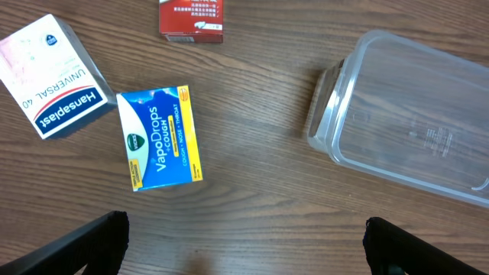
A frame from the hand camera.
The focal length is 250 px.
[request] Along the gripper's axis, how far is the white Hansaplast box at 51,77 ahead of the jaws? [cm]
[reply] Approximately 18.8cm.
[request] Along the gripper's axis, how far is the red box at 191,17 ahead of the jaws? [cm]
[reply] Approximately 23.5cm.
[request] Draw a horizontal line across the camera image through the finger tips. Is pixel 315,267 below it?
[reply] Yes.
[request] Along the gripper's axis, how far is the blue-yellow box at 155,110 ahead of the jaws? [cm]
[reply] Approximately 19.3cm.
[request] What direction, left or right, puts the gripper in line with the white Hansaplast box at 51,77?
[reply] Left.
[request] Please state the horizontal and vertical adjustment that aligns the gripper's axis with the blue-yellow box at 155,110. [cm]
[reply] 10.1cm left and 2.2cm down.
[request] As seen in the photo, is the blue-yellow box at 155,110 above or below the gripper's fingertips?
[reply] Above.
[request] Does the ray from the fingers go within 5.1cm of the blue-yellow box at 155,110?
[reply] No.
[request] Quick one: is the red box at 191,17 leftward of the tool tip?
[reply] Yes.
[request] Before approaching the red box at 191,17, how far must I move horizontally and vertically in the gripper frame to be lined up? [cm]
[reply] 6.0cm left and 7.2cm up.
